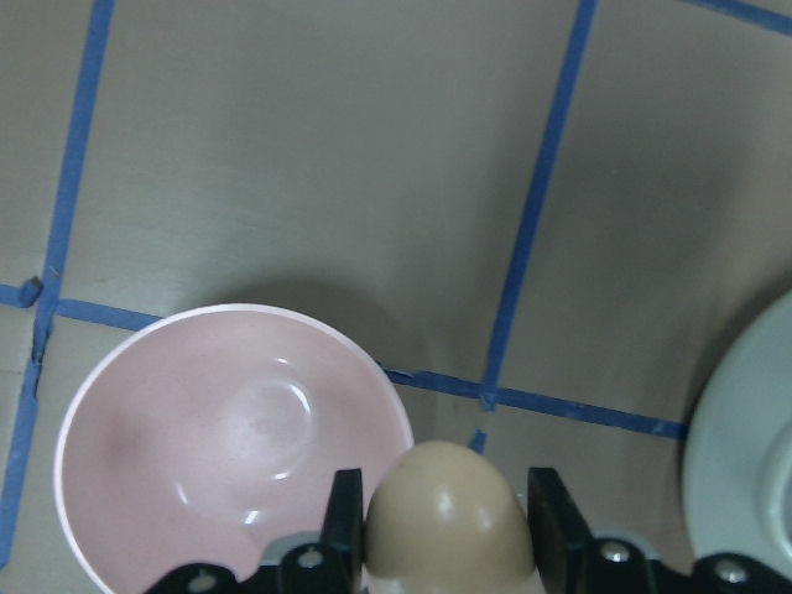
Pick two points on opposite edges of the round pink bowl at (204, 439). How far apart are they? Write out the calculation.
True span ~ 15.5 cm
Edge pixels: (64, 532), (363, 352)
Apparent span = sqrt((363 - 64)**2 + (532 - 352)**2) = 349 px
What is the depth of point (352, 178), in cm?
31.2
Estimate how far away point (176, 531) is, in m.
0.293
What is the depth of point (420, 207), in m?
0.318
